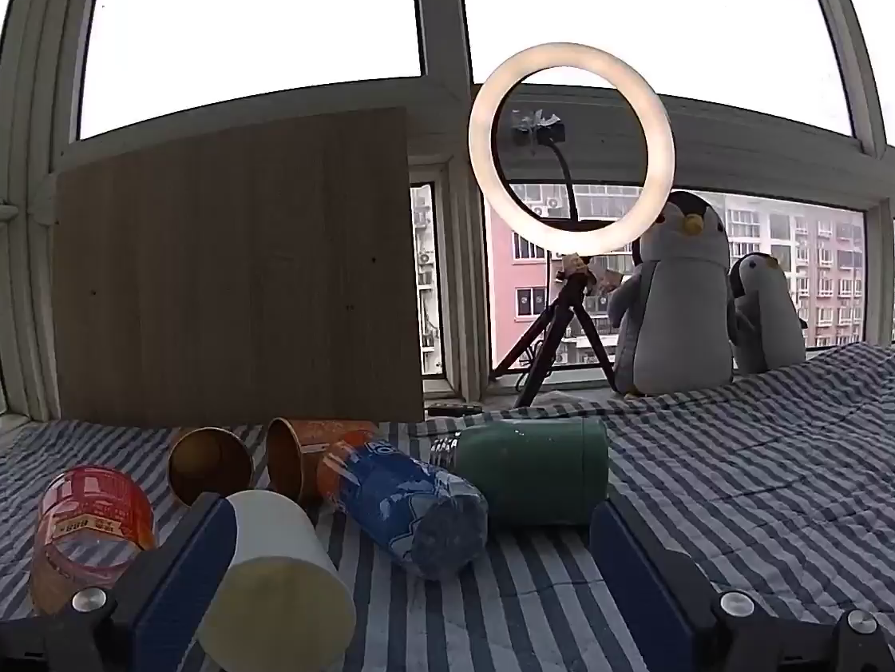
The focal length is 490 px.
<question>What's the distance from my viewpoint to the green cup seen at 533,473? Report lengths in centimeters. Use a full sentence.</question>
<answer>The camera sees the green cup seen at 533,473 at a depth of 31.5 centimeters.</answer>
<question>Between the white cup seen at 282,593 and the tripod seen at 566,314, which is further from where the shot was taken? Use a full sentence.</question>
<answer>Comparing the tripod seen at 566,314 with the white cup seen at 282,593, the object at greater depth is the tripod.</answer>
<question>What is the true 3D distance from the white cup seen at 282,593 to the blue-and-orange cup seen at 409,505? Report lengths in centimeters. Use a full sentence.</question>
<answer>distance from the white cup seen at 282,593 to the blue-and-orange cup seen at 409,505 is roughly 9.8 centimeters</answer>
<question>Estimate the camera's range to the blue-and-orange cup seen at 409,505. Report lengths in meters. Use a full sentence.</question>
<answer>The blue-and-orange cup seen at 409,505 appears at a camera distance of 0.272 meters.</answer>
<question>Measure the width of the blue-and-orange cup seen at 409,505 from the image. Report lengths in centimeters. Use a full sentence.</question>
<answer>The real-world width of the blue-and-orange cup seen at 409,505 is close to 6.1 centimeters.</answer>
